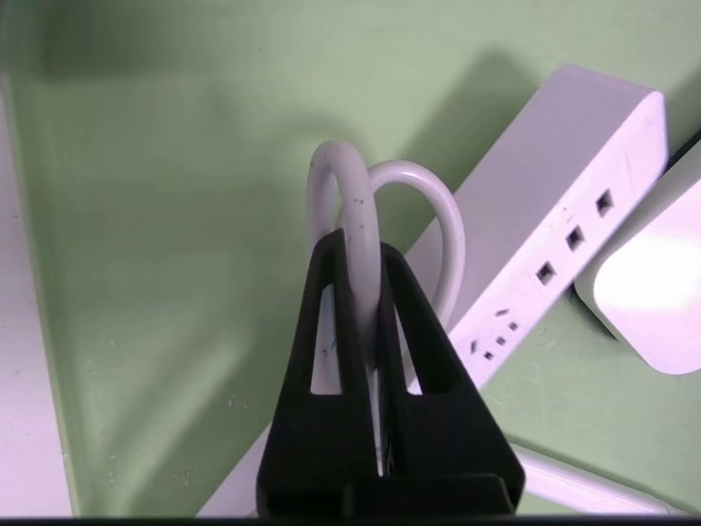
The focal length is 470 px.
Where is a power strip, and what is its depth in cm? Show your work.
Pixel: (567, 172)
Opposite edges: (455, 304), (638, 85)
Size in the image = √((638 − 455)² + (304 − 85)²) = 285 px
Real size ≈ 8.0 cm
Depth = focal length × real size ÷ size in the image = 470 × 8.0 ÷ 285 = 13.2 cm
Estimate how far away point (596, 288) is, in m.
0.167
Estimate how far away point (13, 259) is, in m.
0.177
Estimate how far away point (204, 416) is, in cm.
19.1
